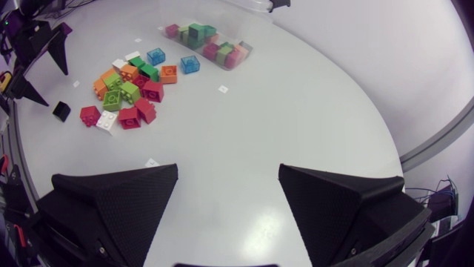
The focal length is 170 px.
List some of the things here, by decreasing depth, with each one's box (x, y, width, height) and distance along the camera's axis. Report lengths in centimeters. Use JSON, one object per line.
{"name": "green toy block", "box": [216, 46, 17, 19], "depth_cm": 33.1}
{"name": "blue translucent toy block", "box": [181, 56, 19, 18], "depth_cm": 32.1}
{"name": "blue translucent toy block", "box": [147, 48, 18, 18], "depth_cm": 31.6}
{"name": "green toy block", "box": [204, 25, 12, 12], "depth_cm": 29.8}
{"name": "orange toy block", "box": [160, 65, 17, 19], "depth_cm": 29.4}
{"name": "clear plastic container", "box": [159, 0, 114, 70], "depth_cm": 28.8}
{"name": "green toy block", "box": [129, 57, 17, 12], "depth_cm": 28.0}
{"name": "green toy block", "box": [139, 64, 19, 18], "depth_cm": 27.4}
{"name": "white toy block", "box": [112, 59, 15, 14], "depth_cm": 26.7}
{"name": "orange toy block", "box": [120, 65, 18, 17], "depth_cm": 26.4}
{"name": "red toy block", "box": [141, 81, 23, 21], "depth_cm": 25.6}
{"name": "green toy block", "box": [104, 73, 18, 18], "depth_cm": 24.8}
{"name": "green toy block", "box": [121, 81, 20, 23], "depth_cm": 24.4}
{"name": "green toy block", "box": [102, 90, 19, 22], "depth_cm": 24.1}
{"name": "red toy block", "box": [134, 98, 22, 26], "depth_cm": 23.6}
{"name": "orange toy block", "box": [93, 79, 15, 22], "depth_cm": 23.3}
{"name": "red toy block", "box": [117, 107, 24, 23], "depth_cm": 22.2}
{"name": "white toy block", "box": [96, 111, 21, 24], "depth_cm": 21.7}
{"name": "red toy block", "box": [80, 106, 21, 21], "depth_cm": 20.5}

